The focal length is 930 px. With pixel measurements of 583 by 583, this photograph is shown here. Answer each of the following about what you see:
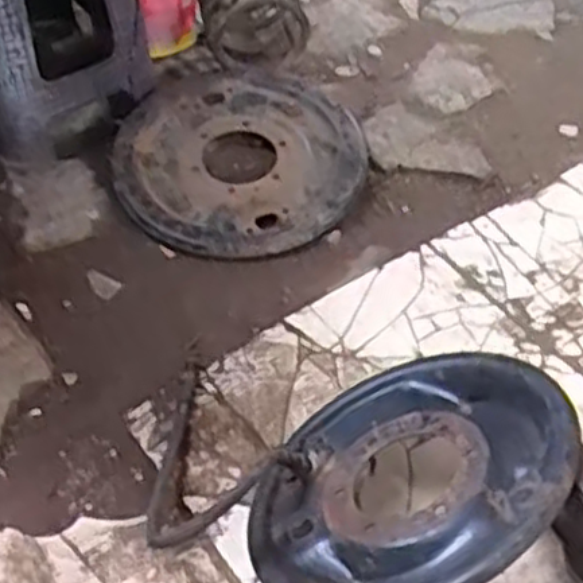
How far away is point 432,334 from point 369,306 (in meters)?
0.074

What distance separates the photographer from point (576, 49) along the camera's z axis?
1.317 meters

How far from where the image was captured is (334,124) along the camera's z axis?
1.152 meters

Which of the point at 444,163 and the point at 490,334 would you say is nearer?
the point at 490,334

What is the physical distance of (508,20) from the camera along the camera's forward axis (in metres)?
1.373

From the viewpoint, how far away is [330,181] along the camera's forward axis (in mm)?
1090

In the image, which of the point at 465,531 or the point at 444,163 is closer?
the point at 465,531

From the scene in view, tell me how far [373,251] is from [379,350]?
0.460 ft

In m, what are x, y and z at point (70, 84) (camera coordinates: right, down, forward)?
(-0.265, -0.249, 1.101)

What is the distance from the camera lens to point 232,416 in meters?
0.896

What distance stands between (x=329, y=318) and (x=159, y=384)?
0.194 m

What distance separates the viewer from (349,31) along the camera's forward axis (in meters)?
1.333

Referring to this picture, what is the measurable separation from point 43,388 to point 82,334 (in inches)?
3.03

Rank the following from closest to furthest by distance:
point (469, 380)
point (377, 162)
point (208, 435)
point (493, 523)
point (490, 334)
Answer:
point (493, 523)
point (469, 380)
point (208, 435)
point (490, 334)
point (377, 162)

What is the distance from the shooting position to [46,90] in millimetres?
1073

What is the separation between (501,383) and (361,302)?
26.1 centimetres

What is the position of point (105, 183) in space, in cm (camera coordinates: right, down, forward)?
(-22.8, -13.2, 112.7)

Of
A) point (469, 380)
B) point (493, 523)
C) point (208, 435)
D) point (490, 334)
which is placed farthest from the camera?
point (490, 334)

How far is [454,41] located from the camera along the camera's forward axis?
1336 mm

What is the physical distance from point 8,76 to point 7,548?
53.3cm

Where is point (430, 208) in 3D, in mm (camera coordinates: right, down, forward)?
(162, -98, 1088)

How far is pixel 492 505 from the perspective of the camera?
683 millimetres

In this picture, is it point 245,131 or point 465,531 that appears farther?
point 245,131
